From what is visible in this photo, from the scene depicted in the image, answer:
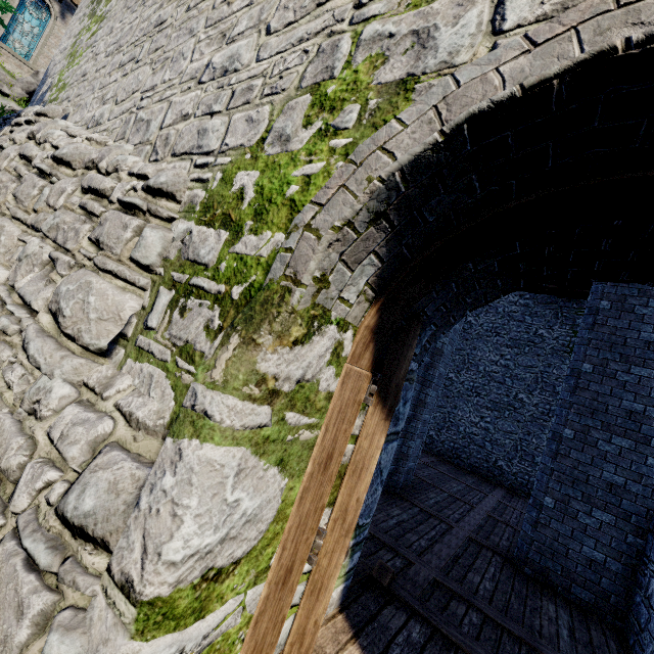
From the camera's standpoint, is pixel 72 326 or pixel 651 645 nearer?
pixel 72 326

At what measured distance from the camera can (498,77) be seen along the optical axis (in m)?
1.38

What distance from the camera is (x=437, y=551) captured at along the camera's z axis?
622 cm

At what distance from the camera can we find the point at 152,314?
2609 mm

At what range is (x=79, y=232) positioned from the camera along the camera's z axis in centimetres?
325

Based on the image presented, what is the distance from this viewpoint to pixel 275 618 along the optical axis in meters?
2.22

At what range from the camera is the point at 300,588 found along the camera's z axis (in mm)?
2430

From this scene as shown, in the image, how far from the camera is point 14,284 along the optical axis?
11.2ft

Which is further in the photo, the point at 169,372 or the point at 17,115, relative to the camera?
the point at 17,115

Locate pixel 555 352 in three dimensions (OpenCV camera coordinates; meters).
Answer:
(11.33, 1.24, 16.22)

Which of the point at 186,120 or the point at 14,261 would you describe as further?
the point at 14,261

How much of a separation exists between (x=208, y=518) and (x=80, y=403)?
59.7 inches

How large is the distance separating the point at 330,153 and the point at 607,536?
28.2 feet

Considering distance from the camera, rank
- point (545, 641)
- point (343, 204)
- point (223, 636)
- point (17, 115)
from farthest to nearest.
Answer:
point (17, 115) → point (545, 641) → point (223, 636) → point (343, 204)

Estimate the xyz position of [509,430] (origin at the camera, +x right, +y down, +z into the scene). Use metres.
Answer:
(9.10, 5.17, 16.31)

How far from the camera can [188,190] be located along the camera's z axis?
2.89 m

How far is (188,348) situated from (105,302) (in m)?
1.06

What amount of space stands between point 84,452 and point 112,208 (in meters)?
2.32

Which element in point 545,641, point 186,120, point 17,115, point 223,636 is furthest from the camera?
point 17,115

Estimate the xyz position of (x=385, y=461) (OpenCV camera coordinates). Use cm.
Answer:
(57, 131, 319)

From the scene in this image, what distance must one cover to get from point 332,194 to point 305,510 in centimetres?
200

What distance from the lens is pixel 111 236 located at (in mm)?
2912

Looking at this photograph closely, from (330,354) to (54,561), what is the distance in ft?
5.99
